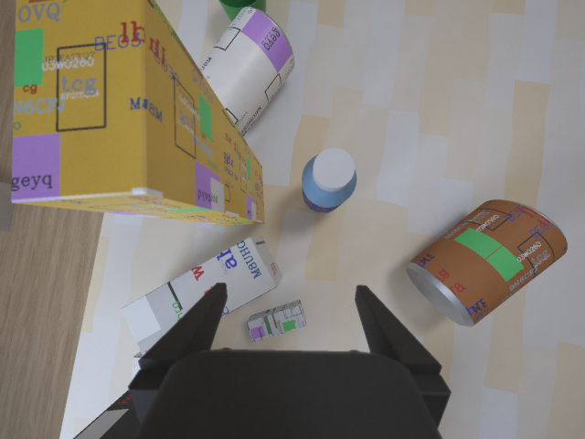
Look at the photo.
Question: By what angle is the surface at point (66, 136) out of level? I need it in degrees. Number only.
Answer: 0

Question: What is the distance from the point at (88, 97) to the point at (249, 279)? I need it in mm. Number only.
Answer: 175

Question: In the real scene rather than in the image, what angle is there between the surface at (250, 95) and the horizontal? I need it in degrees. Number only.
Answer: 59

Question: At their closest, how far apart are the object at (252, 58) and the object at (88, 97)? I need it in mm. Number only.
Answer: 23

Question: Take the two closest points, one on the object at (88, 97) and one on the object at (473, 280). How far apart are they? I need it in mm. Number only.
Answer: 160

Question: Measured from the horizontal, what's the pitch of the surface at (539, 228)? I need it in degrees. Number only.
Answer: 13

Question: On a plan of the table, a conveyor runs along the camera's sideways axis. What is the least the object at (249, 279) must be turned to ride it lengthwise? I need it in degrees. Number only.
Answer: 29

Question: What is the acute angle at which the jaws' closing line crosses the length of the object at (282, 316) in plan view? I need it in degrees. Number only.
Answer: 19

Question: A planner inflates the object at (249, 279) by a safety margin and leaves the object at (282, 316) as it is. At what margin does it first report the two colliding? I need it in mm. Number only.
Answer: 22

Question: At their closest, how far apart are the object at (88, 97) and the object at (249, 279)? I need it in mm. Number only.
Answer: 15

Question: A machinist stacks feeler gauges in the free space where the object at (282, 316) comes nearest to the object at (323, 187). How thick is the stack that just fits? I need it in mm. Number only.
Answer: 104

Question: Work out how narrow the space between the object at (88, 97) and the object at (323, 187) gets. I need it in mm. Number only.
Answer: 48

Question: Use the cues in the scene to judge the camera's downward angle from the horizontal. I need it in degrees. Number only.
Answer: 85

